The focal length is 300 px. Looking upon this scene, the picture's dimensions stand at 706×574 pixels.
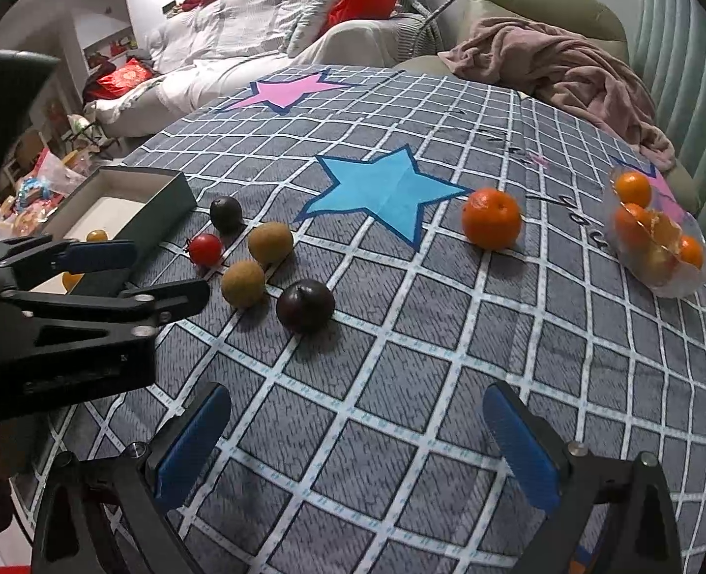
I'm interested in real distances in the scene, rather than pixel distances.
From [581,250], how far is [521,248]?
0.058 metres

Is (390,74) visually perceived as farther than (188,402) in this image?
Yes

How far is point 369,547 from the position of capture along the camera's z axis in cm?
9.0

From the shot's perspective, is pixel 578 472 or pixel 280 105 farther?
pixel 280 105

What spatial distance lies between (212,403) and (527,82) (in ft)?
3.142

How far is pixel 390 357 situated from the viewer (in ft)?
0.469

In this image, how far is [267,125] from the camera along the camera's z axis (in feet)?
1.041

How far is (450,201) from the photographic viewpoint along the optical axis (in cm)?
21.0

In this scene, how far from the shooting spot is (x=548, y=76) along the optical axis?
548mm

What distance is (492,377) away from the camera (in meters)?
0.131

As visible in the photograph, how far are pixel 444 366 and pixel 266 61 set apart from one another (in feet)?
4.309

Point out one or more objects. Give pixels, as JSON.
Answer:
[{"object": "pink blanket", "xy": [560, 72]}, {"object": "clear plastic tray", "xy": [677, 277]}]

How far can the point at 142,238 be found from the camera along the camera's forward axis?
0.621 ft

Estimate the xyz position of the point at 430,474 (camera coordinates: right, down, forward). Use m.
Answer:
(0.033, 0.079, 0.108)

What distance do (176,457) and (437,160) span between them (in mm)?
274

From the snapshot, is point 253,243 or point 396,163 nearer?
point 253,243

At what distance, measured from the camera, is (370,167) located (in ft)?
0.788

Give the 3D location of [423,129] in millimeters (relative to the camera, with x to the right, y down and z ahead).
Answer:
(74, -169, 285)
